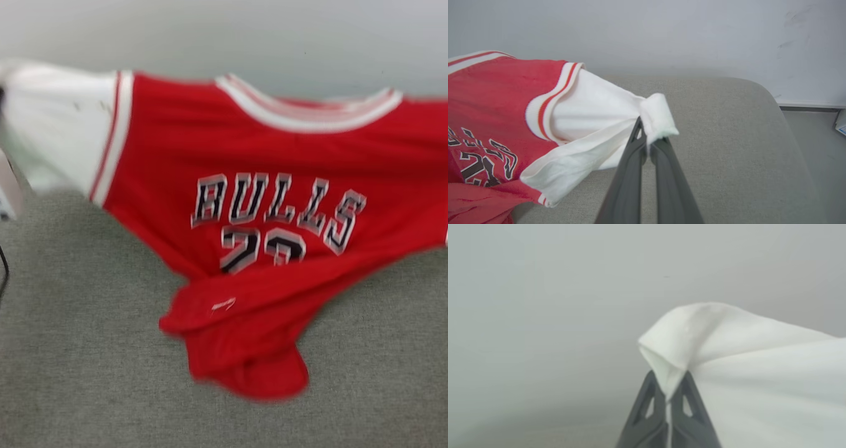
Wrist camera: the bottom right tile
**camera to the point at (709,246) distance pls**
about 43.8 centimetres

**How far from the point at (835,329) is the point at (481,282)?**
about 56.7 centimetres

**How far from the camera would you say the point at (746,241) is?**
about 43.1 centimetres

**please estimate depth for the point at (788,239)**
about 42.6 centimetres

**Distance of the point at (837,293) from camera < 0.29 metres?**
nope

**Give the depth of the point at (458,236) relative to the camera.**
about 44.4 centimetres

